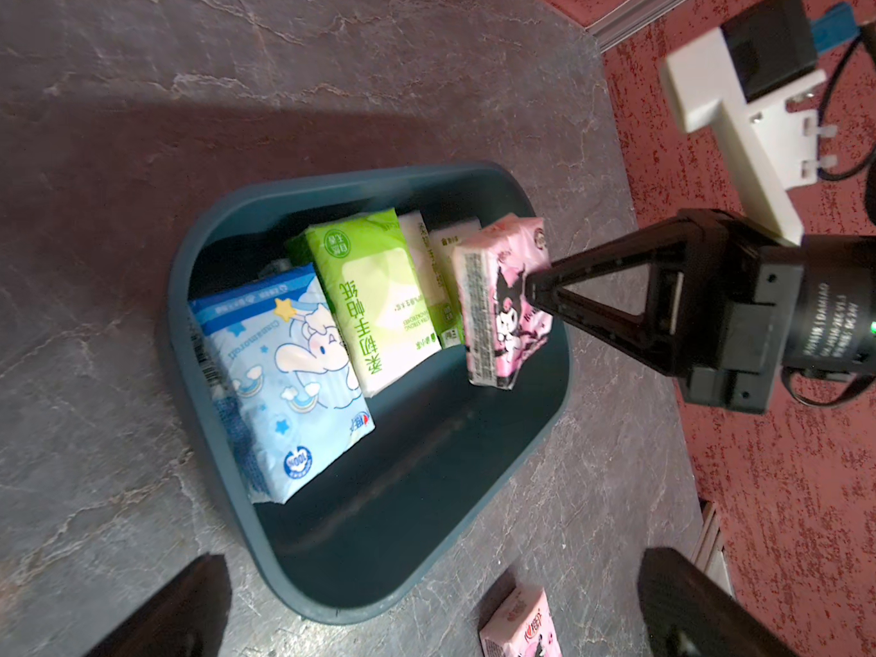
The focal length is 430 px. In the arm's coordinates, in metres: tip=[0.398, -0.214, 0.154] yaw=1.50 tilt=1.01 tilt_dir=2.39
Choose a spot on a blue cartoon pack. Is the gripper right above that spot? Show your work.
Blue cartoon pack: at (271, 336)
Where the gripper would land: (209, 511)
Offset right in the image ~ -0.007 m (measured in the arm's xy plane; from this camera angle, the point appears right of the landing spot)
Offset up in the image ~ 0.063 m
Image right, in the arm's axes = (cos(yaw), sin(yaw)) = (cos(1.50), sin(1.50)) = (0.071, 0.997)
Image up, in the arm's axes = (-sin(yaw), cos(yaw)) = (-0.997, 0.071)
Move = offset right * image right + offset up * image up = -0.007 * (0.071, 0.997) + 0.063 * (-0.997, 0.071) = (-0.063, -0.003) m
Goal = tip + move = (0.398, -0.214) + (-0.063, -0.003) = (0.335, -0.217) m
Distance to move = sqrt((-0.063)**2 + (-0.003)**2) = 0.063 m
Lined up (within 0.02 m)? 0.063 >= 0.02, so no
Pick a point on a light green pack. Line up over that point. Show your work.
Light green pack: at (357, 251)
Where the gripper would land: (209, 511)
Offset right in the image ~ 0.029 m
Offset up in the image ~ 0.105 m
Image right, in the arm's axes = (cos(yaw), sin(yaw)) = (cos(1.50), sin(1.50)) = (0.071, 0.997)
Image up, in the arm's axes = (-sin(yaw), cos(yaw)) = (-0.997, 0.071)
Move = offset right * image right + offset up * image up = 0.029 * (0.071, 0.997) + 0.105 * (-0.997, 0.071) = (-0.103, 0.036) m
Goal = tip + move = (0.398, -0.214) + (-0.103, 0.036) = (0.295, -0.178) m
Distance to move = sqrt((-0.103)**2 + 0.036**2) = 0.109 m
Lined up before the move (within 0.02 m)? 0.109 >= 0.02, so no
